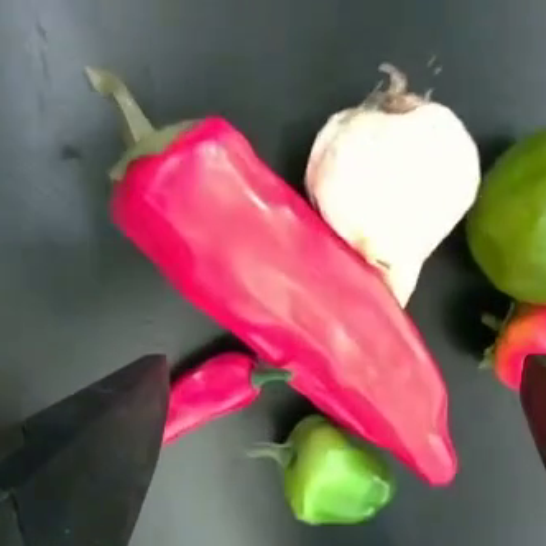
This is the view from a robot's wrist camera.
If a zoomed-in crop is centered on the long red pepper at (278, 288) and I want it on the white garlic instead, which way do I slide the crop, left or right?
Right

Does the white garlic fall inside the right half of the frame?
Yes

